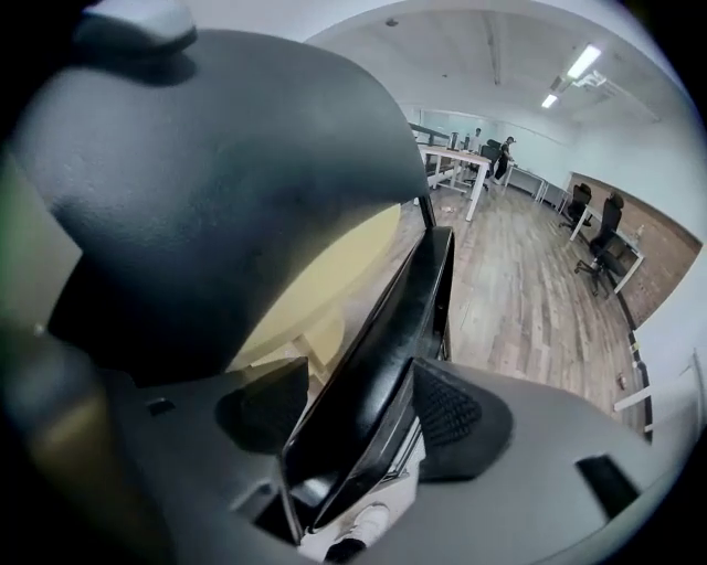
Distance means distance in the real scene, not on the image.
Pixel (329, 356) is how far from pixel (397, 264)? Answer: ~93.7 centimetres
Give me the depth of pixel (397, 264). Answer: ~127.5 centimetres
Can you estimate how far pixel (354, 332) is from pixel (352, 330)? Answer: ~1.5 centimetres
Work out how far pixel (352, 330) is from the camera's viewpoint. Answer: ~90.6 centimetres
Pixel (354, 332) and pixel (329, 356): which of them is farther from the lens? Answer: Pixel (354, 332)
